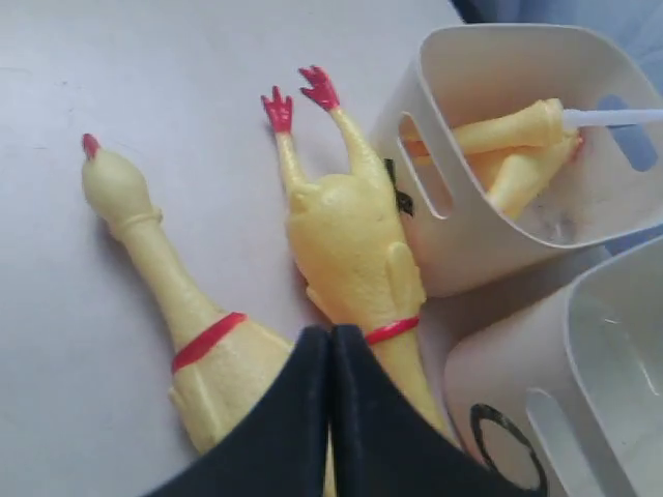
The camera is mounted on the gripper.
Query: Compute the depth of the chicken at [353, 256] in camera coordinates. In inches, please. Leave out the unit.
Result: 13.4
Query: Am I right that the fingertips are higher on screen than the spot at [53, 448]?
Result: yes
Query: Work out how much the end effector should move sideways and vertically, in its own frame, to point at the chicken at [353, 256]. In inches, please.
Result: right: 0.7 / down: 2.6
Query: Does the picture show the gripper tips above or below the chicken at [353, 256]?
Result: below
